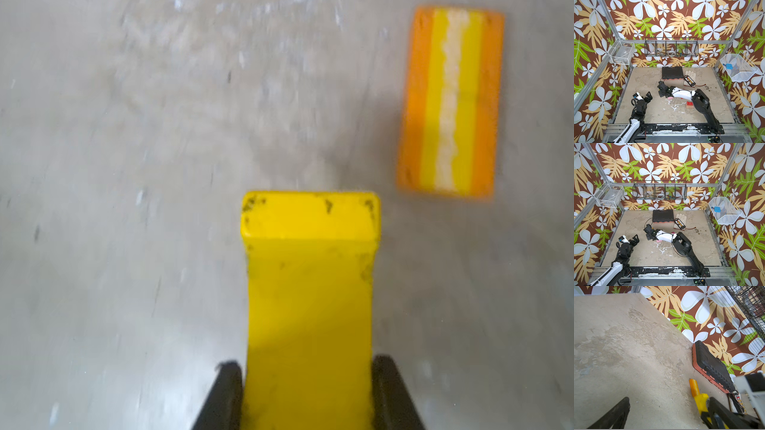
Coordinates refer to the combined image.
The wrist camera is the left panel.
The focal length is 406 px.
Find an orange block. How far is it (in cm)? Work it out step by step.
Location: (450, 102)
Opposite edges: (444, 195), (457, 7)
Apparent span = √((457 - 444)² + (195 - 7)²) = 188 px
Real span ≈ 5.8 cm
Depth = focal length · real span / apparent span = 406 · 5.8 / 188 = 12.5 cm
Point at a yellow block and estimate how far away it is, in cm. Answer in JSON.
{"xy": [311, 298], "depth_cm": 8.1}
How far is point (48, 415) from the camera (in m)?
0.143
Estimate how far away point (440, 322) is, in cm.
13.4
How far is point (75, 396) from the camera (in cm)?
14.3
